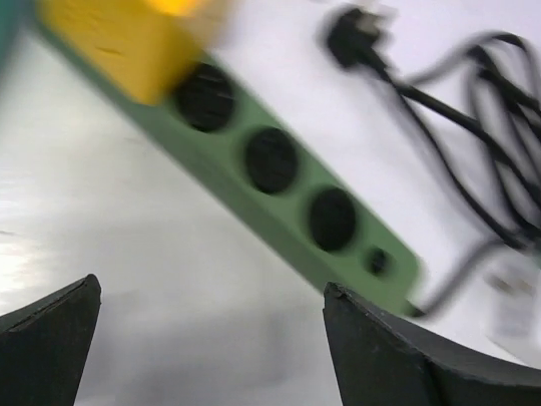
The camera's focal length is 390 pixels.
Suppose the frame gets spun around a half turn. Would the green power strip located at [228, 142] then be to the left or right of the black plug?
right
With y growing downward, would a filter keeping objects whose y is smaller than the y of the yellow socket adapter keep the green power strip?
no
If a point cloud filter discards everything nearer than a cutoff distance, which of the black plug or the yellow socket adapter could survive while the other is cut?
the black plug
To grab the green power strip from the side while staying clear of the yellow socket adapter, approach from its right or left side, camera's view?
right
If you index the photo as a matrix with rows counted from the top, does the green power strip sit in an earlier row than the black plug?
no
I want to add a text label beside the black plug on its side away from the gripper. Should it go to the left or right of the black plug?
right
